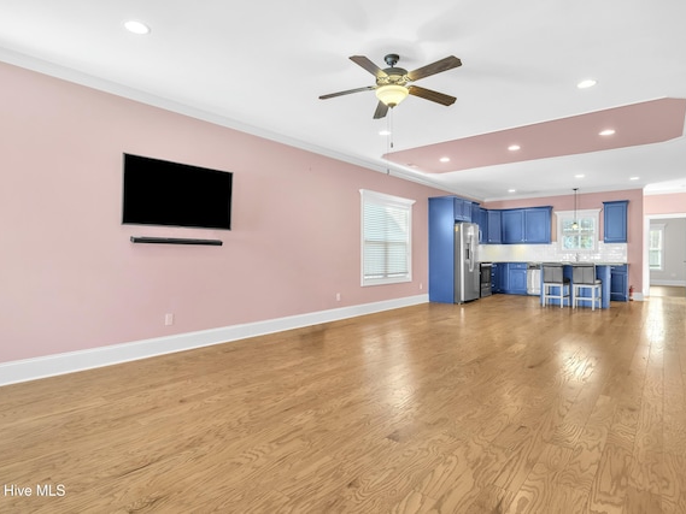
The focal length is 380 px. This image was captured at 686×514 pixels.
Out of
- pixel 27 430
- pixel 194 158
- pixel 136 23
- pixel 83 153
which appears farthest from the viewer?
pixel 194 158

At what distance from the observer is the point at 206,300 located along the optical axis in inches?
179

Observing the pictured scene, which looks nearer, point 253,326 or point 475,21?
point 475,21

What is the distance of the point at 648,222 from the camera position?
31.8 feet

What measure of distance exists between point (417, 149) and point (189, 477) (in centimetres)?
545

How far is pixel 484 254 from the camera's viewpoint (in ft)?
35.6

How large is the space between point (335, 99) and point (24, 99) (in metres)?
2.80

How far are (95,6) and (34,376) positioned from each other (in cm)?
300

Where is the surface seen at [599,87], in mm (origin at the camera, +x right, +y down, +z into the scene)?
(2520, -1668, 3773)

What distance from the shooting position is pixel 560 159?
21.7ft

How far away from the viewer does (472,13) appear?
2.65 m

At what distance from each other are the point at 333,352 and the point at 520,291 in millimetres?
7647

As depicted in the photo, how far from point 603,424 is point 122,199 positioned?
4.41 meters

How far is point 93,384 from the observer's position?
320cm

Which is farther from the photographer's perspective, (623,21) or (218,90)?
(218,90)

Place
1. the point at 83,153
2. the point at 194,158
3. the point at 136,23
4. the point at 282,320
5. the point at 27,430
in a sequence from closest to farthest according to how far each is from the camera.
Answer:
1. the point at 27,430
2. the point at 136,23
3. the point at 83,153
4. the point at 194,158
5. the point at 282,320

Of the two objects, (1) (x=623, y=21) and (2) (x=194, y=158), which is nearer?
(1) (x=623, y=21)

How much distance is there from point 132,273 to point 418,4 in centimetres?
352

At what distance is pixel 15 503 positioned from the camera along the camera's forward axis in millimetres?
1664

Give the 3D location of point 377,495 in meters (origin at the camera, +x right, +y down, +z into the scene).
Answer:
(0.16, 1.08, 1.73)

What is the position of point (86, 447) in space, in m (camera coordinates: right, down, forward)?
(-1.46, 1.08, 2.16)

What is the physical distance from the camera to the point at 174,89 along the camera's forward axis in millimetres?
3928

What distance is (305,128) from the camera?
16.7 feet
